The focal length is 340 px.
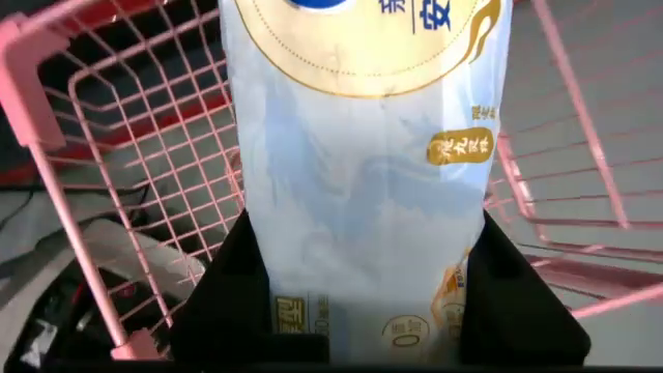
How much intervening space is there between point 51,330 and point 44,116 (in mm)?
697

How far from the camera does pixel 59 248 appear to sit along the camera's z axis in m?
0.689

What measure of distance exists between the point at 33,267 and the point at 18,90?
0.638 metres

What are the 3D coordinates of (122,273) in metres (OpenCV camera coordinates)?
(-0.419, 0.178, 0.708)

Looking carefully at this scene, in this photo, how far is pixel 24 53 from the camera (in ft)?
0.811

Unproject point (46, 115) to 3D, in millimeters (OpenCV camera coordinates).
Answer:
(-202, -51, 249)

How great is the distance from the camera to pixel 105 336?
71.8cm

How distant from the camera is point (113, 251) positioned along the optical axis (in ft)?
2.310

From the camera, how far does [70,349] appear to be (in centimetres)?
71.8

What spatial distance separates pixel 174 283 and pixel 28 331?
0.311m

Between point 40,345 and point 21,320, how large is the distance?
0.067 metres

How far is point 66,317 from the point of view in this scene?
0.720 meters

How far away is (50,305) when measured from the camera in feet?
2.356

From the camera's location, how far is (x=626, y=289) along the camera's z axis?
24.6 cm

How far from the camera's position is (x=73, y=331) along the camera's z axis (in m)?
0.724

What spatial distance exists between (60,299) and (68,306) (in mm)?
23

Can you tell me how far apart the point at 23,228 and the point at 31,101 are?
0.908 meters

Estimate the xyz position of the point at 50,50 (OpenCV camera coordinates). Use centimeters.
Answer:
(-20.8, -10.3, 26.0)
